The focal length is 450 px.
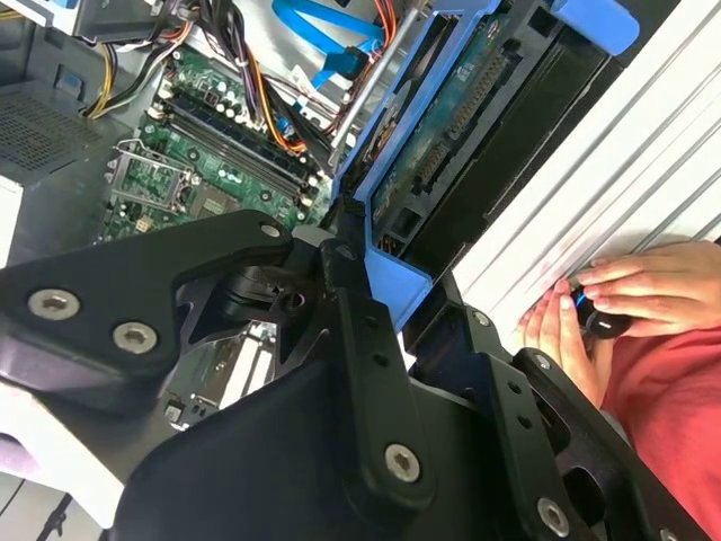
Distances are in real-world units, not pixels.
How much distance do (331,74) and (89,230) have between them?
293 millimetres

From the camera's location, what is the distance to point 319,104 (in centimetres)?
34.0

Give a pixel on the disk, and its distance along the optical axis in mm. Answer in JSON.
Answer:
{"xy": [451, 125], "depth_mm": 118}

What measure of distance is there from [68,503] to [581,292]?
4.854ft

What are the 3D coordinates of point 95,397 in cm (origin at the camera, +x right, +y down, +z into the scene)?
(-3.7, 1.8, 6.3)

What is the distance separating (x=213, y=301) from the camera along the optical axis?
10.1 centimetres

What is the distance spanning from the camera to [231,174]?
1.368ft

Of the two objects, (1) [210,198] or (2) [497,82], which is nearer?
(2) [497,82]

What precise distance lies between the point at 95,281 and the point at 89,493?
31 millimetres

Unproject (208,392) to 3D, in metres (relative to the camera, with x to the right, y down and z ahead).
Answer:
(-0.141, 0.118, 0.421)

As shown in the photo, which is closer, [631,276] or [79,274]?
[79,274]

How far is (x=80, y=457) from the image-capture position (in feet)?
0.199

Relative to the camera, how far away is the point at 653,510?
0.082 metres

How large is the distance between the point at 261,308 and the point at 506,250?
16.07 inches

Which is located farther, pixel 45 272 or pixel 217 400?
pixel 217 400

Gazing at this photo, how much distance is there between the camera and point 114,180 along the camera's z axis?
15.86 inches

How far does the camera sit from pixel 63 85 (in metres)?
0.394

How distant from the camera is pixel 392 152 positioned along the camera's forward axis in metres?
0.151
